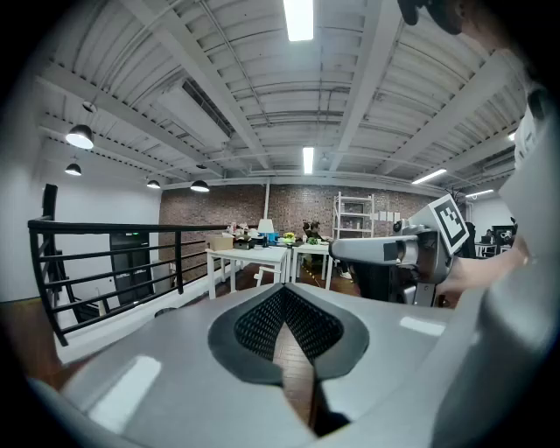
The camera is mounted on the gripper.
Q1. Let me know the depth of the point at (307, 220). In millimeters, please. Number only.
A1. 4082

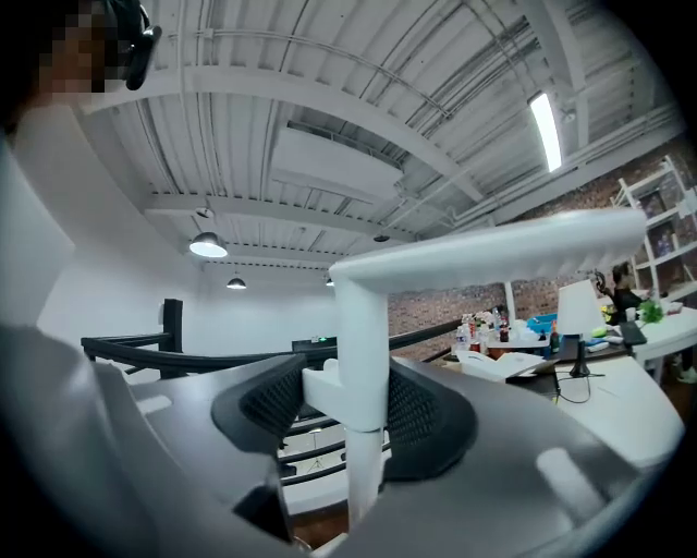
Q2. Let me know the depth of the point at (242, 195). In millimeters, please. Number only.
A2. 2253

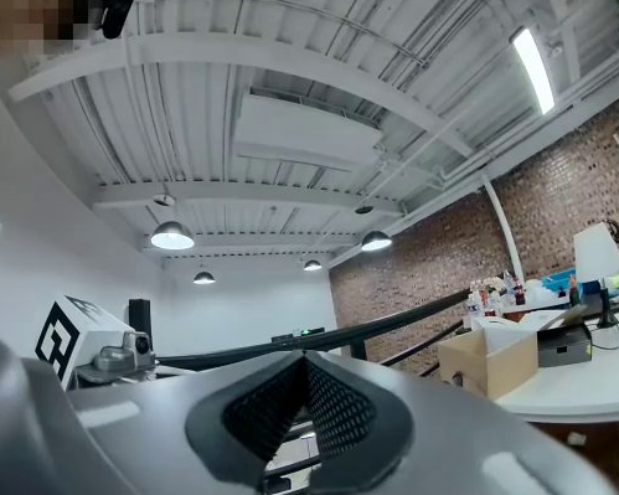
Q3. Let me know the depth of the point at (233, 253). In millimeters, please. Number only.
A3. 5638

